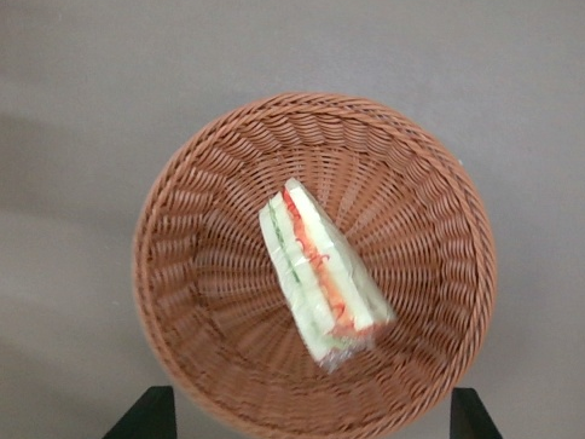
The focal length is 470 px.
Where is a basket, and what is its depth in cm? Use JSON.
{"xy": [203, 311], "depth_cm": 42.4}
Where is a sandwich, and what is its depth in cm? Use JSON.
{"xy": [320, 273], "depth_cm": 32.9}
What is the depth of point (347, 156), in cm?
40.2
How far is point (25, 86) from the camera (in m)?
0.41
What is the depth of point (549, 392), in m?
0.45
